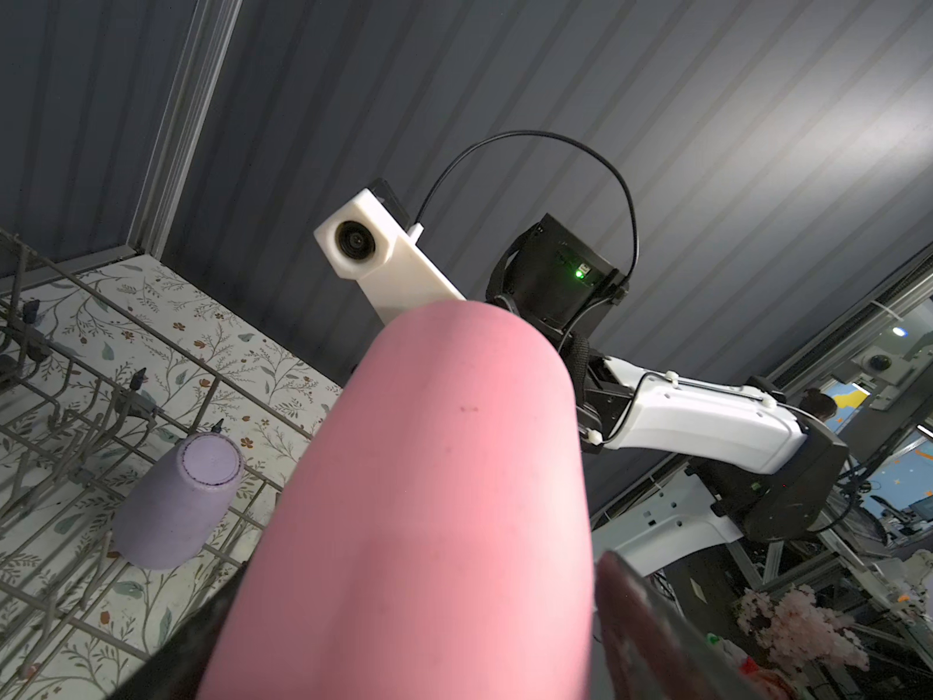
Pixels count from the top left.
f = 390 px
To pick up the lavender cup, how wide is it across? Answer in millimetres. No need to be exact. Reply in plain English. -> I'd estimate 71 mm.
